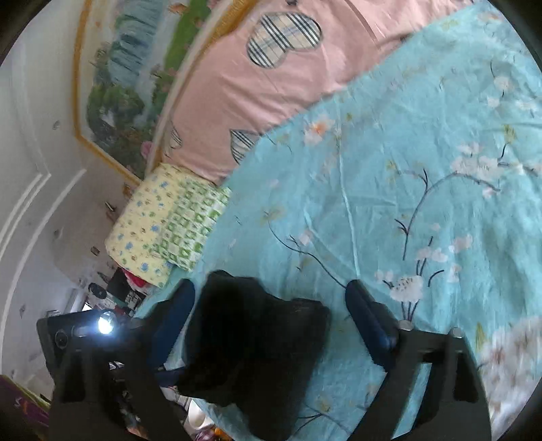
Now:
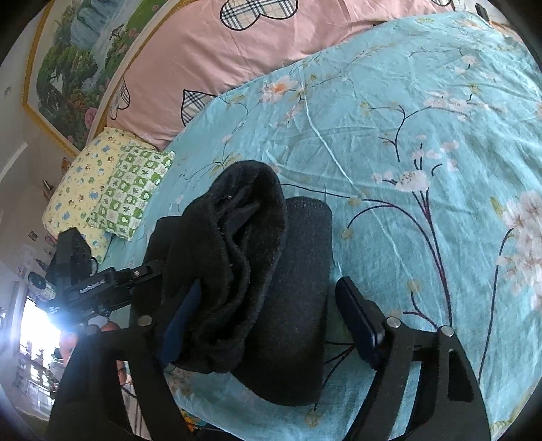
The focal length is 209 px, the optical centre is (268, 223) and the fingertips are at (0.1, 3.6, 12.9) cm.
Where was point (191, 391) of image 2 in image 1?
[220, 413]
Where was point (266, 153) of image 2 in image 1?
[304, 211]
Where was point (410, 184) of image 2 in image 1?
[403, 293]
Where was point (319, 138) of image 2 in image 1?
[345, 206]
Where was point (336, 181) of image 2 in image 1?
[346, 270]
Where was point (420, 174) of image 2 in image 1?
[417, 281]
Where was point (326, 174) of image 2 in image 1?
[342, 257]
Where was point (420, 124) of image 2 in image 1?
[439, 203]
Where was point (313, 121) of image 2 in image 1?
[344, 182]
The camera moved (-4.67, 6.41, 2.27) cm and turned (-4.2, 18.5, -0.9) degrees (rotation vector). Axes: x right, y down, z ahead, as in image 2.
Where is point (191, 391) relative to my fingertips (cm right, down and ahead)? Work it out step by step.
Match in image 1: (220, 413)
Lens distortion: large, but it mostly cancels out here
Without the rotation = (220, 413) rotated by (4.2, -18.5, 0.9) degrees = (143, 409)
Shift in x = 143 − 191 = -48 px
Pixels from centre = 143 − 268 = -125 px
Depth = (focal length × move right − pixels from centre × move ahead) ÷ shift = (209 × (-4.67) − (-125) × 2.27) ÷ (-48) = (-976.03 − (-283.75)) ÷ (-48) = -692.28 ÷ (-48) = 14.4 cm
Right of the camera ≈ -7.6 cm
Down from the camera ≈ 16.6 cm
Offset = (right, down, depth) − fingertips = (-7.6, 16.6, 14.4) − (0.1, 3.6, 12.9) = (-7.7, 13.0, 1.5) cm
Between the fingers? no
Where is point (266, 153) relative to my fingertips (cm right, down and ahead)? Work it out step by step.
Match in image 1: (304, 211)
Lens distortion: too large to triangulate
Depth by eye ≈ 30.1 cm
Right of the camera ≈ -0.4 cm
Down from the camera ≈ -10.5 cm
Offset = (right, down, depth) − fingertips = (-0.4, -10.5, 30.1) − (0.1, 3.6, 12.9) = (-0.5, -14.1, 17.2) cm
Between the fingers? no
